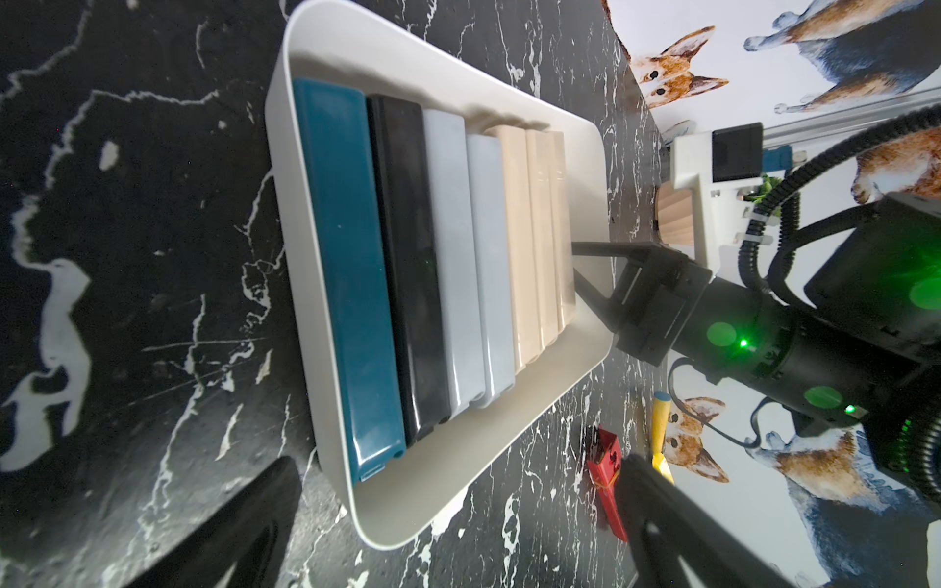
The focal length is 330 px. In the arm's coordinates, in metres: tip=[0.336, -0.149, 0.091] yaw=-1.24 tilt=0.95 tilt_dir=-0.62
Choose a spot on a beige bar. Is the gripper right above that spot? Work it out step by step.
Beige bar: at (527, 348)
Where the gripper would land: (372, 431)
Offset right in the picture ≈ 0.109 m
Offset up in the picture ≈ 0.016 m
Picture right, in the arm's axes = (cos(yaw), sin(yaw)) = (cos(-1.24), sin(-1.24)) = (0.325, -0.946)
Picture up, in the arm's axes = (-sin(yaw), cos(yaw)) = (0.946, 0.325)
Move = offset right × picture right + offset up × picture up = 0.109 × (0.325, -0.946) + 0.016 × (0.946, 0.325) = (0.051, -0.098) m
Target = tip + move = (0.336, -0.149) + (0.051, -0.098) = (0.387, -0.247) m
Distance to move = √(0.051² + (-0.098)²) = 0.110 m
Lined up (within 0.02 m)? 0.110 ≥ 0.02, so no
